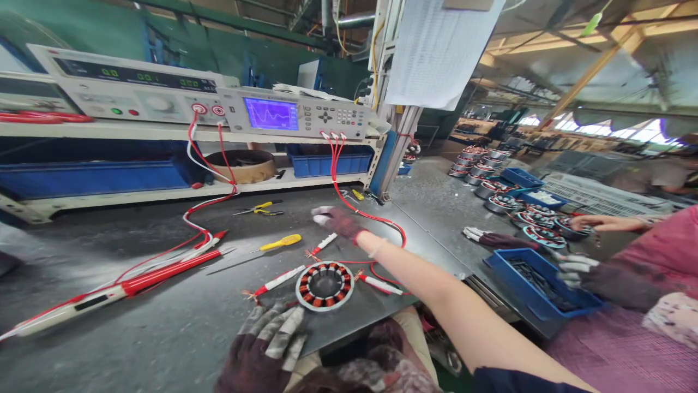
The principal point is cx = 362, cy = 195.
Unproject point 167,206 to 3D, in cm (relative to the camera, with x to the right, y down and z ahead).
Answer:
(-66.6, 5.0, 58.3)

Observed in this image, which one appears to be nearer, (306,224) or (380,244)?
(380,244)

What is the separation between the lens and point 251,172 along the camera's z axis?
600 mm

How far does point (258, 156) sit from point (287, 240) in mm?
484

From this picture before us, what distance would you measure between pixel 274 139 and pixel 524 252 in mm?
910

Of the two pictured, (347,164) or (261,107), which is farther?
(347,164)

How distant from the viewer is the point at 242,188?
60.2 cm

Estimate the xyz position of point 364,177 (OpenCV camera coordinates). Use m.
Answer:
(0.010, -0.109, 0.791)

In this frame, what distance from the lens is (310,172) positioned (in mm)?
691

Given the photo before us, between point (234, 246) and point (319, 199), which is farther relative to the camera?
point (319, 199)

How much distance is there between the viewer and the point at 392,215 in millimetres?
678

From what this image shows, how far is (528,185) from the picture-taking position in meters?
0.958

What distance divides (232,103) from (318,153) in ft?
1.246

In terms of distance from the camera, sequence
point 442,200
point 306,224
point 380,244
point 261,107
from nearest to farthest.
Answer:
point 380,244 < point 261,107 < point 306,224 < point 442,200

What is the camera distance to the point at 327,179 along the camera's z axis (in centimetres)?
65.5

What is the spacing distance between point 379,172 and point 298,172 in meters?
0.340

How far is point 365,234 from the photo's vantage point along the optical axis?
37.5cm

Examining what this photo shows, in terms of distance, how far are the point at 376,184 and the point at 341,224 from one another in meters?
0.447

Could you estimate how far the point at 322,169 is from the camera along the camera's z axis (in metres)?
0.706

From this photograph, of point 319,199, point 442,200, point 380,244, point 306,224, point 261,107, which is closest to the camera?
point 380,244

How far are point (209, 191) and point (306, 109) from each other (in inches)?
19.08

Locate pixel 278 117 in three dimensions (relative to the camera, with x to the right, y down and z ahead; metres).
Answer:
(-0.238, -0.289, 0.482)

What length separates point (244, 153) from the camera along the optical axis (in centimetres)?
66.7
